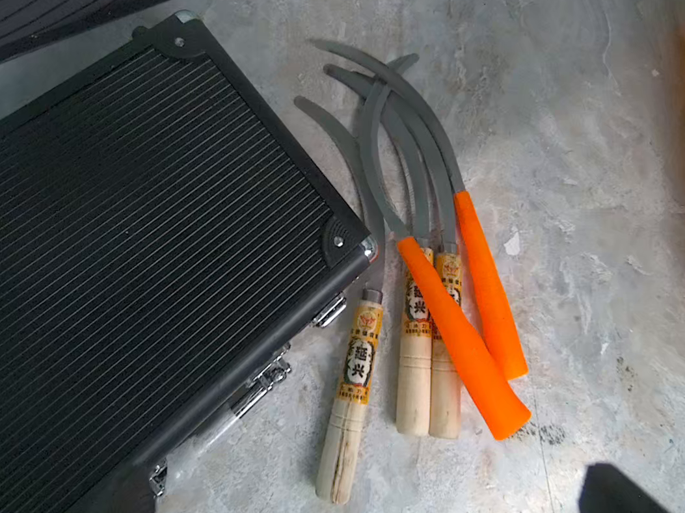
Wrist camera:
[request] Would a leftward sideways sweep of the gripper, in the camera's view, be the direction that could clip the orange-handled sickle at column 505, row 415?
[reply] no
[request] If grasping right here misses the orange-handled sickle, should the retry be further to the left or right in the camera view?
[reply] right
